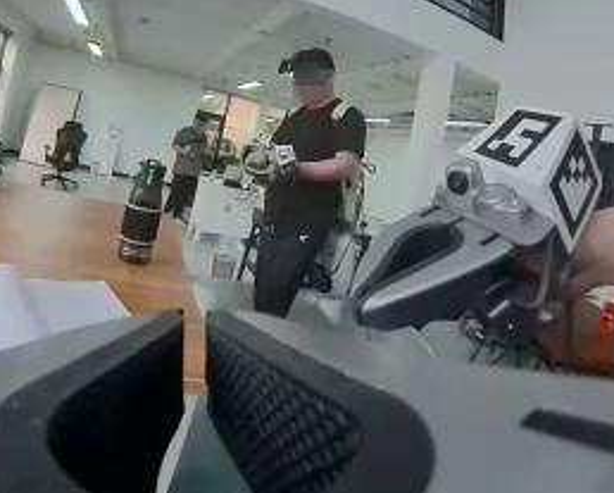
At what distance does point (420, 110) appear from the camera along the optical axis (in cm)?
347.0

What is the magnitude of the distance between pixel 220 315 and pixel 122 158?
244.80 inches

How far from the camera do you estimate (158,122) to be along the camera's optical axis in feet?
17.725

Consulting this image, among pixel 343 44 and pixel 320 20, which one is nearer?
pixel 320 20

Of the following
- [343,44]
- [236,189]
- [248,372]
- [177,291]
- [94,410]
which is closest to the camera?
[94,410]

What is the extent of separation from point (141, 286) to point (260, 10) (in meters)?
3.593

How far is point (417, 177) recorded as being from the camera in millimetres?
3501

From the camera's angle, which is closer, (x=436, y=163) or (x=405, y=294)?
(x=405, y=294)

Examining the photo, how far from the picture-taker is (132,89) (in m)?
5.026

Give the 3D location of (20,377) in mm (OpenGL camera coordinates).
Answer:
(-58, -33, -64)

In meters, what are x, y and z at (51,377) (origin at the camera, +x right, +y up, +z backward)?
(-0.052, -0.032, -0.067)

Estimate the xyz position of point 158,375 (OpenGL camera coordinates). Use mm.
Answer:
(-39, -38, -97)

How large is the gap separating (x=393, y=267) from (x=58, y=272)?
2.193 ft

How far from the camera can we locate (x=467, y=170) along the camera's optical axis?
0.870 ft

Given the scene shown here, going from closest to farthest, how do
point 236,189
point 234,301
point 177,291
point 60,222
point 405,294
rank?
point 405,294 < point 177,291 < point 60,222 < point 234,301 < point 236,189

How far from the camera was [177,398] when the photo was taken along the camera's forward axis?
0.109 meters

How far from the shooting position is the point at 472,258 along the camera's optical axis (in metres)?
0.238

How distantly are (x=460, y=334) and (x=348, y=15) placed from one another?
2.787 meters

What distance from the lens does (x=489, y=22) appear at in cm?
361.5

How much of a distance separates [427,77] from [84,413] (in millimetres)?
3894

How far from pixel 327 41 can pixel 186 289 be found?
4.013 metres

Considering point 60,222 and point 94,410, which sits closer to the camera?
point 94,410

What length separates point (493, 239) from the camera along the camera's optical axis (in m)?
0.247
